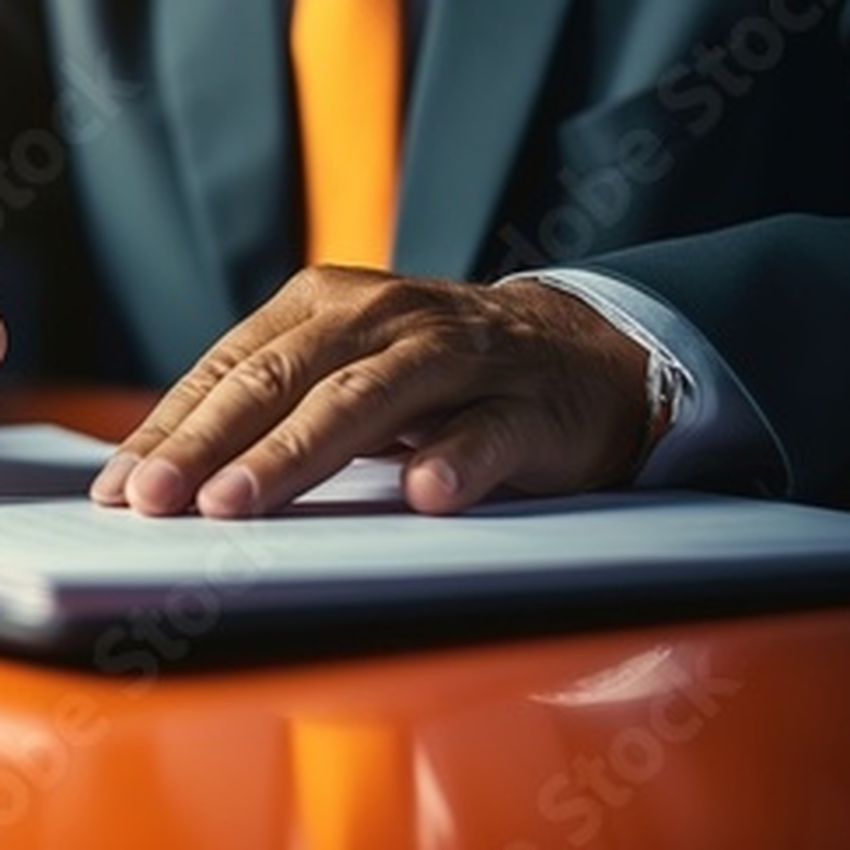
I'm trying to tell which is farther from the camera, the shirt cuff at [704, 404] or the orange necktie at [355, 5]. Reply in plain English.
Checking the shirt cuff at [704, 404] against the orange necktie at [355, 5], the farther from the camera turns out to be the orange necktie.
